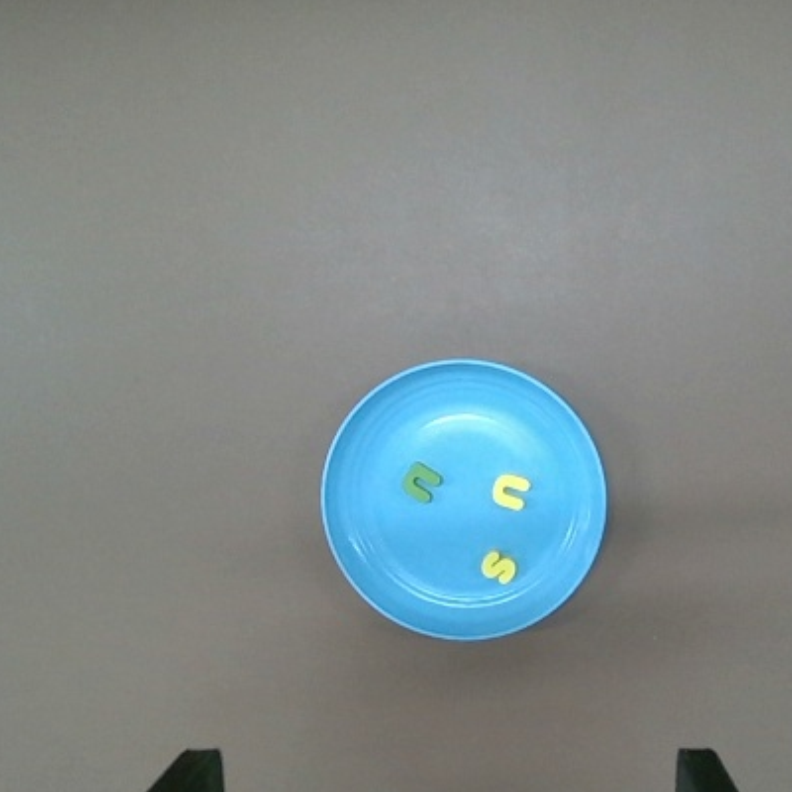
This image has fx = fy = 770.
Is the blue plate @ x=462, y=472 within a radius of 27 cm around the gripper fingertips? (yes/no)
No

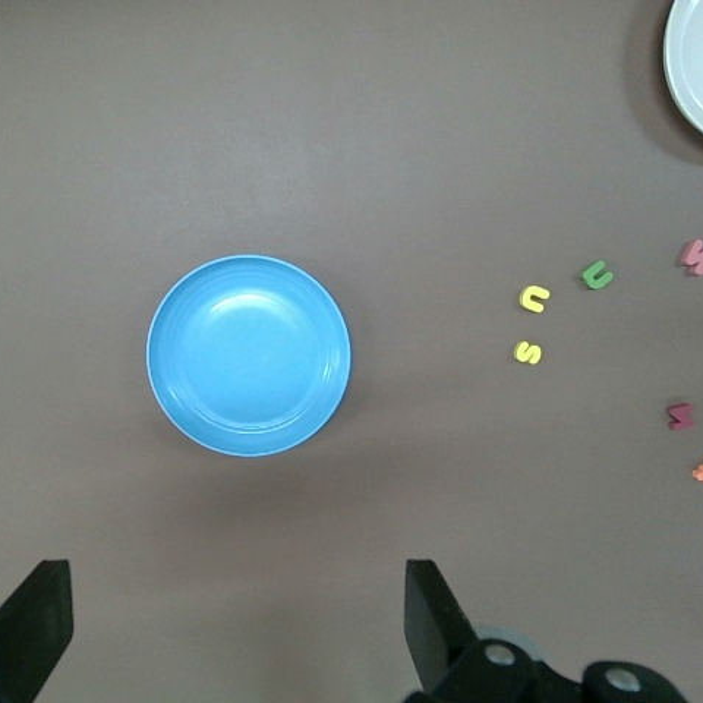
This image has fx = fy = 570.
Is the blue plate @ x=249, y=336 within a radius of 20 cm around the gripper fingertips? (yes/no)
No

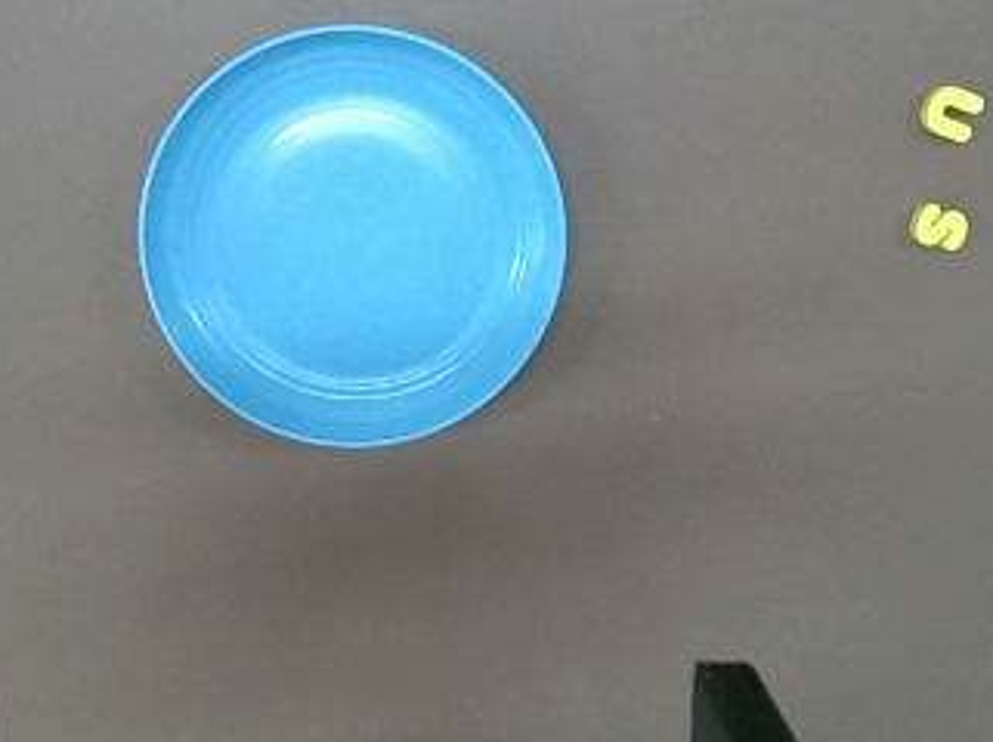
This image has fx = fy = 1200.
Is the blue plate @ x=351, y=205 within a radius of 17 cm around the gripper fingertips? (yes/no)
No

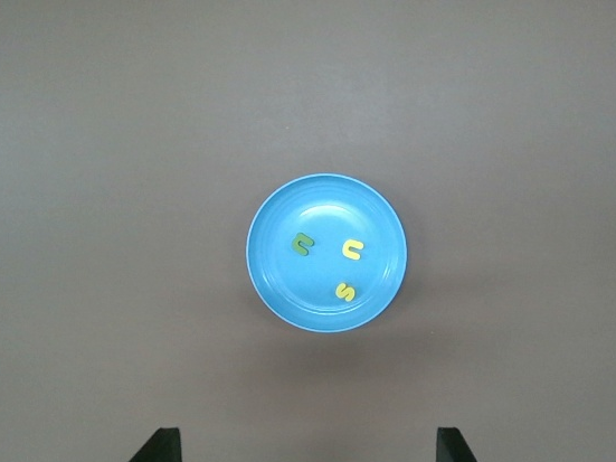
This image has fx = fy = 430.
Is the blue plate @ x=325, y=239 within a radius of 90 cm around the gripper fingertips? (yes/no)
Yes

